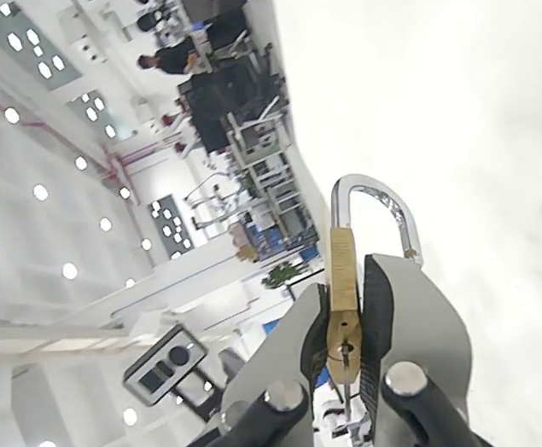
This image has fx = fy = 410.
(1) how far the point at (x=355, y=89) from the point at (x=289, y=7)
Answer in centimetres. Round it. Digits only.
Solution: 12
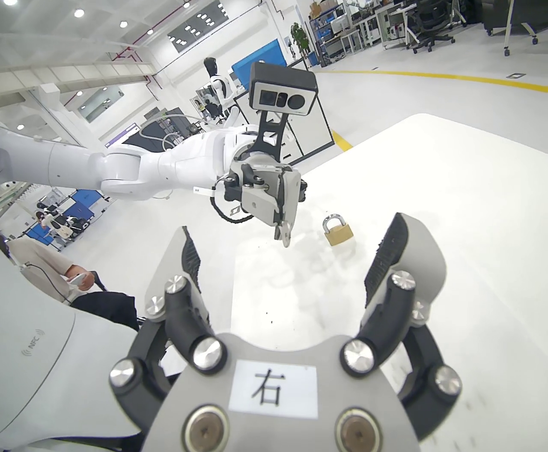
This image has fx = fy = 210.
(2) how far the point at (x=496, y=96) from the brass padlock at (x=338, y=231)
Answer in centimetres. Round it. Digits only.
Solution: 236
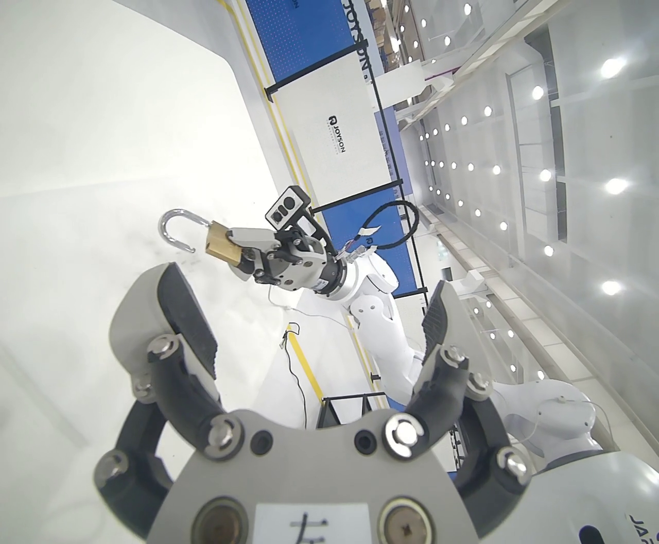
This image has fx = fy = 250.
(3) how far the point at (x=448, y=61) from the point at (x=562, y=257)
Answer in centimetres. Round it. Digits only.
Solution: 640
